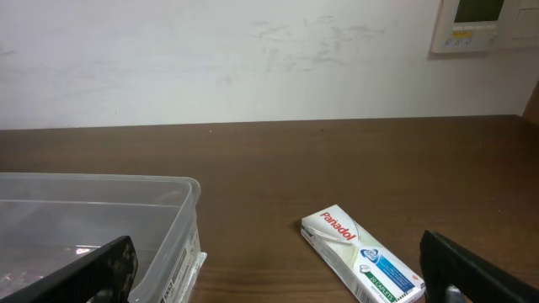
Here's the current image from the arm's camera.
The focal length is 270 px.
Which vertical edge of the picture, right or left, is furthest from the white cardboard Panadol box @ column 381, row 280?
Left.
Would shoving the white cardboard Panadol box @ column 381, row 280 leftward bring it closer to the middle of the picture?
Yes.
